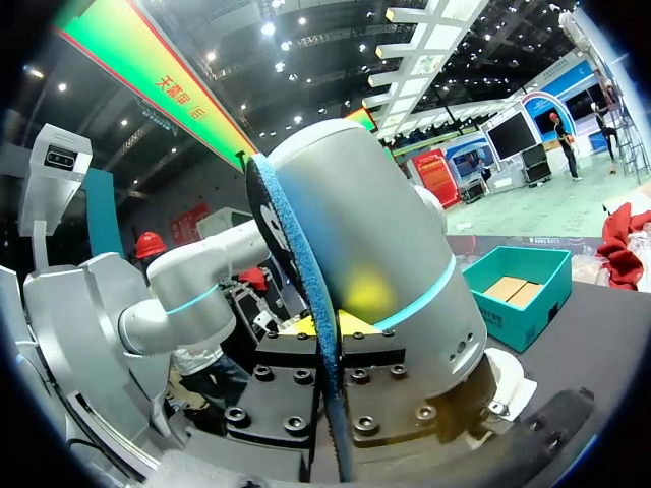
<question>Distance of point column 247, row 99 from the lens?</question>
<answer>Around 5.25 metres.</answer>
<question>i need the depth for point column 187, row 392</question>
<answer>Around 1.31 metres.</answer>
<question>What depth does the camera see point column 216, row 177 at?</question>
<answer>Around 7.14 metres.</answer>
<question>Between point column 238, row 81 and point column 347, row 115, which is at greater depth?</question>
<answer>Point column 347, row 115.</answer>
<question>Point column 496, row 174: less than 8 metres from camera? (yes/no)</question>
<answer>Yes.</answer>
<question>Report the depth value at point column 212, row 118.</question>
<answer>Around 4.52 metres.</answer>
